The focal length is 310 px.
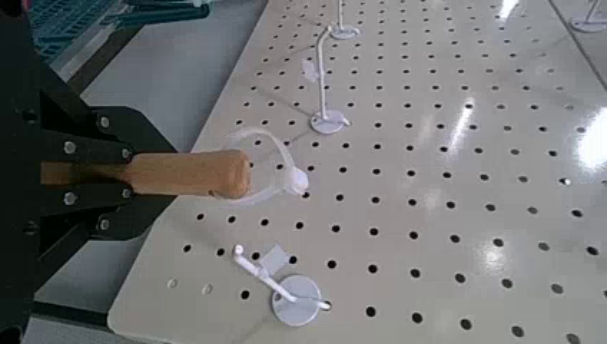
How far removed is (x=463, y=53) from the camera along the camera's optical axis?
1.168ft

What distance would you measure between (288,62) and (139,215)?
322mm

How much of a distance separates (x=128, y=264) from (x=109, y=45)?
0.42m

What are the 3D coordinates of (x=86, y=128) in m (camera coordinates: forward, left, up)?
(0.097, 0.069, 0.014)

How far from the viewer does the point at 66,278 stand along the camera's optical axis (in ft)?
0.91

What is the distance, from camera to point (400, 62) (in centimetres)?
36.0

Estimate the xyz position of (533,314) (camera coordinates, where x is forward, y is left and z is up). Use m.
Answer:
(0.189, -0.141, -0.087)

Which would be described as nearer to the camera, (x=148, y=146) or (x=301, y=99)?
(x=148, y=146)

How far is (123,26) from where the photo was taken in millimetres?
344

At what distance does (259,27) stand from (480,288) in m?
0.43

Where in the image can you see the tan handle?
[186, 174]

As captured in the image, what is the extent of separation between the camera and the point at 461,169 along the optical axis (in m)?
0.26

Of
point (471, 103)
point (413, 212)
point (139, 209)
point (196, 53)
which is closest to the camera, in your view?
point (139, 209)

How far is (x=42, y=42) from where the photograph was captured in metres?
0.33

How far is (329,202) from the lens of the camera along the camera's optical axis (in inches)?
10.08

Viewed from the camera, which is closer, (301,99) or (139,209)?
(139,209)

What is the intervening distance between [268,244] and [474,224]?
0.16 meters

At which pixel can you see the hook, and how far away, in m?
(294, 301), 0.208 m

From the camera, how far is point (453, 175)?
0.26m
